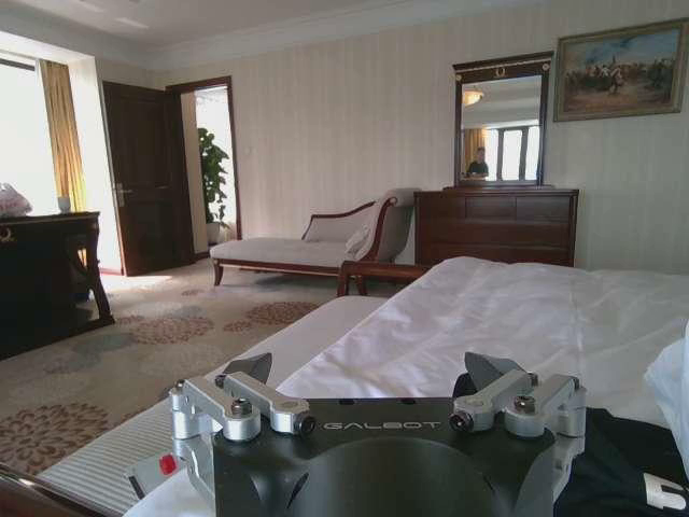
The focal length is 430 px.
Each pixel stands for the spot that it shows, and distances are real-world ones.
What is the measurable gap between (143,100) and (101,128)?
54.4 cm

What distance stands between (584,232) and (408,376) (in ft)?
10.167

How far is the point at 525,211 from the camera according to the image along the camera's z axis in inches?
118.16

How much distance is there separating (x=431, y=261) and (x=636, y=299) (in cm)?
219.9

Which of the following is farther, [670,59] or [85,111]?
[85,111]

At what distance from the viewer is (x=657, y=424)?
0.587m

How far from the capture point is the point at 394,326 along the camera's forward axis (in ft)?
3.217

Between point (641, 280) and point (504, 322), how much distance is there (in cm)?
66.6

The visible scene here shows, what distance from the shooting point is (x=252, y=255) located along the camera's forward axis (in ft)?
12.298

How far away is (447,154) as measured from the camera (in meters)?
3.594

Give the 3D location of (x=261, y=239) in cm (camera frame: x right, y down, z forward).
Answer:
(-84.7, -24.6, 426.4)

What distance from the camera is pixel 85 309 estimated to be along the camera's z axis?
308.7 centimetres

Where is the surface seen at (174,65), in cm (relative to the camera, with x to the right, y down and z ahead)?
(-185.0, -215.8, 457.9)

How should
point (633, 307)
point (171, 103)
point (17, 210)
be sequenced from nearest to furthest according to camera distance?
point (633, 307), point (17, 210), point (171, 103)

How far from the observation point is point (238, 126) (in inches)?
173.08

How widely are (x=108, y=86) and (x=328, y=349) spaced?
4.406 meters

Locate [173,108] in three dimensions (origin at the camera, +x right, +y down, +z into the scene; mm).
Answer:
(-1895, -1721, 4667)

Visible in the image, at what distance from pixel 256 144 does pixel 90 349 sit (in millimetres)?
2588

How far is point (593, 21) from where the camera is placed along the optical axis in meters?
3.011

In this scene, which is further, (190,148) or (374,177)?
(190,148)

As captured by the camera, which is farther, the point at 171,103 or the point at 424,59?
the point at 171,103

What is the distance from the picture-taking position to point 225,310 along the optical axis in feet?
10.527

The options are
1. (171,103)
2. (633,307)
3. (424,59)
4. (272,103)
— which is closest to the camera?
(633,307)
